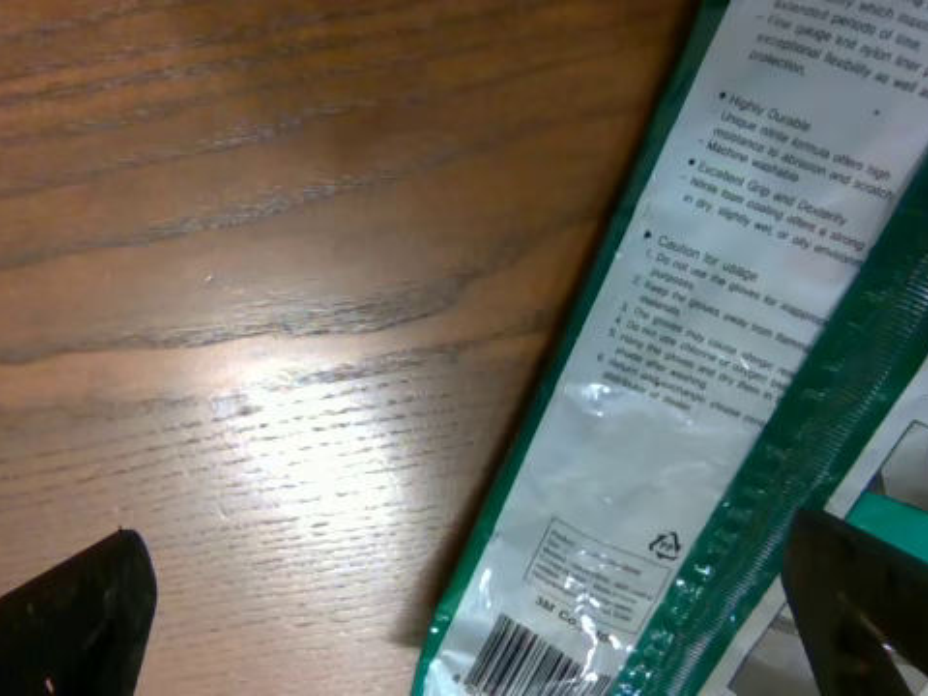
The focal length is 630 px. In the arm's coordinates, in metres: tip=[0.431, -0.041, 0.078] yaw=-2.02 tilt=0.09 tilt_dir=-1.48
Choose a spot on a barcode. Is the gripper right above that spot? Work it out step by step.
Barcode: pixel (521, 667)
Spot straight below the gripper: (428, 352)
Offset right in the image ~ 0.025 m
Offset up in the image ~ -0.090 m
Image right, in the arm's axes = (cos(yaw), sin(yaw)) = (cos(-2.02), sin(-2.02)) = (-0.434, -0.901)
Image up, in the arm's axes = (-sin(yaw), cos(yaw)) = (0.901, -0.434)
Move = offset right * image right + offset up * image up = 0.025 * (-0.434, -0.901) + (-0.090) * (0.901, -0.434) = (-0.092, 0.017) m
New position = tip + move = (0.431, -0.041) + (-0.092, 0.017) = (0.339, -0.024) m
Length of the move = sqrt((-0.092)**2 + 0.017**2) = 0.094 m
Lined up (within 0.02 m)? 0.094 >= 0.02, so no
